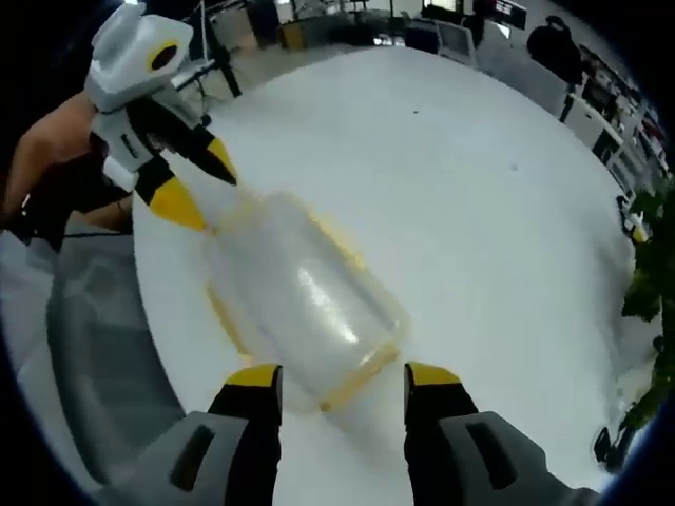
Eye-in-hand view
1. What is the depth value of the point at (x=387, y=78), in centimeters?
43.5 cm
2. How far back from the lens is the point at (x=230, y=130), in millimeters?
394 mm
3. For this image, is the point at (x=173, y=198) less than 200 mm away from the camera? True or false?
true
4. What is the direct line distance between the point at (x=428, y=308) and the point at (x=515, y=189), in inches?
9.7 in
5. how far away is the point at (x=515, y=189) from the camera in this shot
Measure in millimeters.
257 mm
